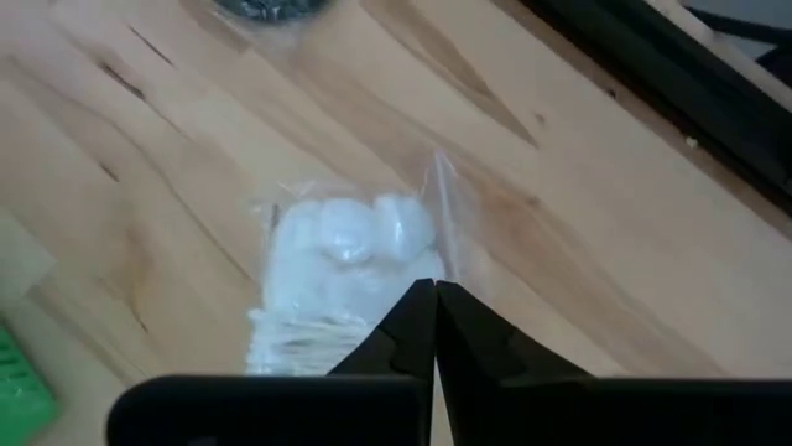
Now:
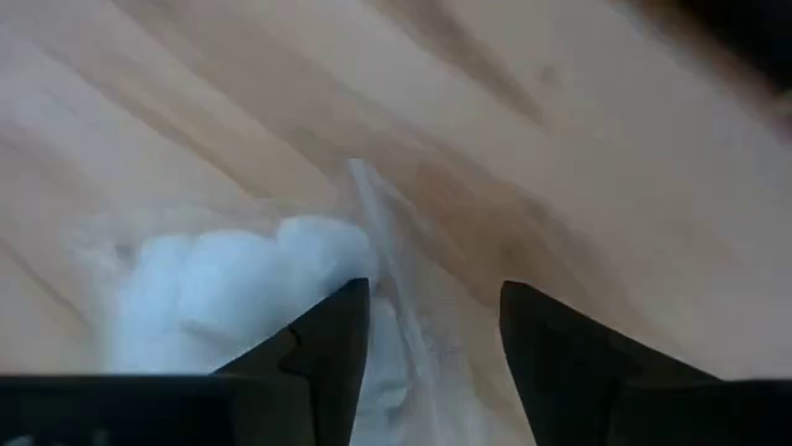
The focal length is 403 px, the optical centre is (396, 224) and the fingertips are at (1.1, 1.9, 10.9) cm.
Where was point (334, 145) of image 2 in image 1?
[401, 153]
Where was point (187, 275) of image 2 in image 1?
[318, 226]
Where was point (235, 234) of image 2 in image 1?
[346, 203]
